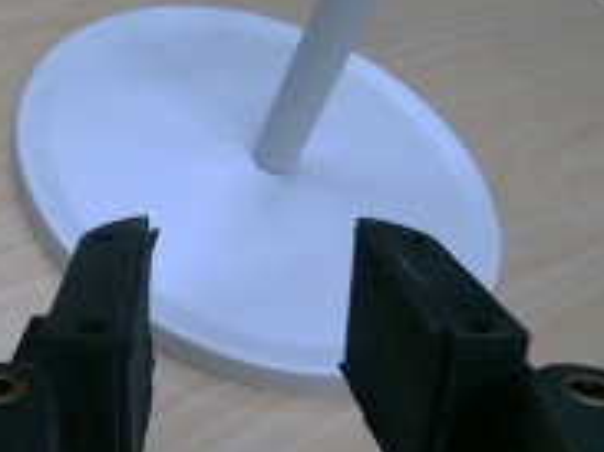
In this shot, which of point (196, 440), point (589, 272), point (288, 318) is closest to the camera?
point (196, 440)

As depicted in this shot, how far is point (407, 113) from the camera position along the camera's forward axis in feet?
1.194

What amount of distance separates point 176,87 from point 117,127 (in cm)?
4.2

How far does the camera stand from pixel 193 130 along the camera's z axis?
29.9 centimetres

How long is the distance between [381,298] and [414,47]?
0.356 m

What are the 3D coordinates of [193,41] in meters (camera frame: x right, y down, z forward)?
(-0.052, -0.087, 0.342)

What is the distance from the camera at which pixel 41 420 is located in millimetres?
66

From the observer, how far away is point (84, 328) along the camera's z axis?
0.080 m

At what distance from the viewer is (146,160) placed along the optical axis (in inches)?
10.96

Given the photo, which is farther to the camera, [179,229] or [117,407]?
[179,229]

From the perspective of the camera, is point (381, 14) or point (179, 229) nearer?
point (179, 229)

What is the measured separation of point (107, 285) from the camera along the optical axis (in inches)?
3.53

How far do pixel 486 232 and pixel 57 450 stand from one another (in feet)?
0.916

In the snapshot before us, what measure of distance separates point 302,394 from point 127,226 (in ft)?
0.484

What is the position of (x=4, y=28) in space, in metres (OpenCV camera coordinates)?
(-0.135, -0.090, 0.317)

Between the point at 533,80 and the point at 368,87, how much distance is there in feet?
0.456

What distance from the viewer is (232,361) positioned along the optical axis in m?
0.232

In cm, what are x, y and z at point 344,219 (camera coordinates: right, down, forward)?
(1.6, -0.2, 29.8)

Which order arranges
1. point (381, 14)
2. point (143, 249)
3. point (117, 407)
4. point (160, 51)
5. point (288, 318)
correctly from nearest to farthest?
point (117, 407) → point (143, 249) → point (288, 318) → point (160, 51) → point (381, 14)

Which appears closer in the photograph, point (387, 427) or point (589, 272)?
point (387, 427)

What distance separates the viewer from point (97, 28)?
32.1cm

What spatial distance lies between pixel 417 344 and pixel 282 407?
0.522 ft

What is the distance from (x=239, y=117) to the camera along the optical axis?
12.48 inches
